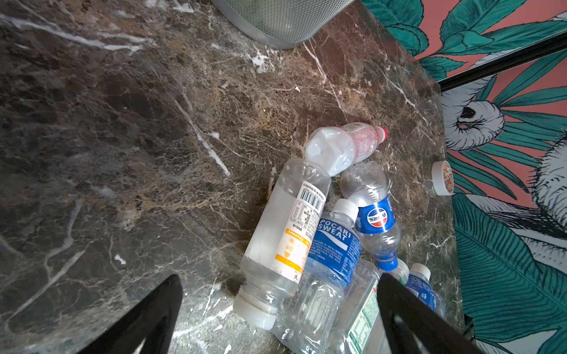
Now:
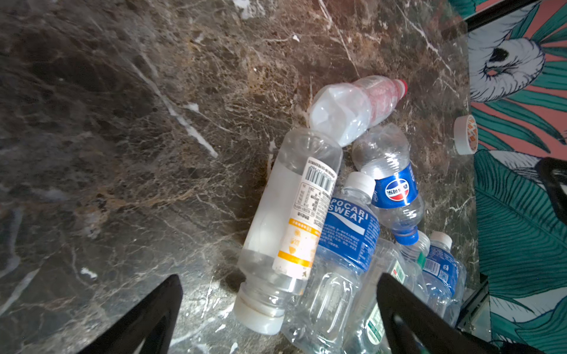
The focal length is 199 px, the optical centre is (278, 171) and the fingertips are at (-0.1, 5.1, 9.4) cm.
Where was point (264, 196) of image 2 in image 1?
[265, 212]
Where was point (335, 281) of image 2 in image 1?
[322, 288]
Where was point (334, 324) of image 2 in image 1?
[319, 327]
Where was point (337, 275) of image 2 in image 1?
[323, 283]
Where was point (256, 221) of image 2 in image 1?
[257, 231]
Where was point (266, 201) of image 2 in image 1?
[266, 216]
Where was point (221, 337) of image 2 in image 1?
[217, 336]
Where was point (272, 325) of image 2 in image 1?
[267, 321]
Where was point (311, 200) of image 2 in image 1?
[304, 215]
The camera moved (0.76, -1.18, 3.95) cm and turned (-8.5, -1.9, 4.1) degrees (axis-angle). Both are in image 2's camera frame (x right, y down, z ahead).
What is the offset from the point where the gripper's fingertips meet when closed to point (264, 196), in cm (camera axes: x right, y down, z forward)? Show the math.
Match in image 1: (265, 212)
Lens distortion: small, but non-square pixels can throw off triangulation
Estimated depth: about 17.0 cm
Right of the camera = (x - centre x) * depth / focal length = (264 - 278) * 17.0 / 199 = -1.2 cm
Down from the camera = (y - centre y) * depth / focal length = (196 - 171) * 17.0 / 199 = 2.1 cm
Offset = (right, down, depth) - fingertips = (-1.2, 2.1, 17.0) - (-0.1, 5.1, 9.4) = (-1.1, -3.0, 7.6) cm
Between the fingers? no
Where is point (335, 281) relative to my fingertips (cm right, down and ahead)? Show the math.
Match in image 1: (322, 288)
Lens distortion: small
Corrected for the turn = (322, 288) rotated by (8.5, 1.9, -4.1) degrees = (332, 249)
Parallax in y = 249 - 281 = -32 px
Pixels from centre = 249 - 171 = 78 px
Depth = (focal length * move down - pixels from centre * move ahead) / parallax = (199 * (-1.18) - 78 * 3.95) / (-32) = (-234.82 - 308.1) / (-32) = -542.92 / (-32) = 17.0 cm
Right of the camera: about 5.0 cm
Down from the camera: about 8.9 cm
Offset = (right, down, depth) - fingertips = (5.0, 8.9, 17.0) - (-0.1, 5.1, 9.4) = (5.1, 3.8, 7.6) cm
Between the fingers? no
